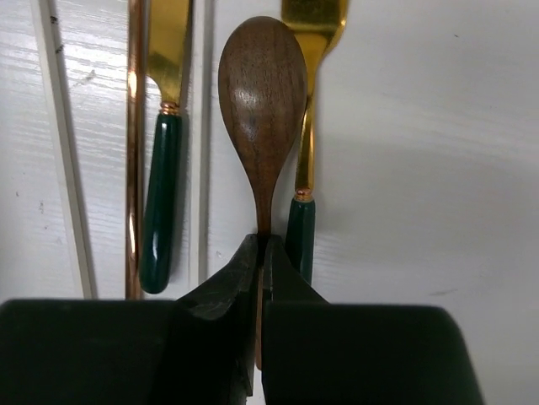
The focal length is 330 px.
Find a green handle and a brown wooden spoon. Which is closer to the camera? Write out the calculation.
Green handle: at (157, 227), depth ≈ 13.9 cm
Brown wooden spoon: at (263, 72), depth ≈ 11.3 cm
Comparison: 11.3 < 13.9
Answer: brown wooden spoon
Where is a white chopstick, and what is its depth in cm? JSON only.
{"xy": [55, 84], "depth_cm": 12.8}
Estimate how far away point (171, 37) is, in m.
0.12
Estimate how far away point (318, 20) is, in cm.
11.8
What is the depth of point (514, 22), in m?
0.12
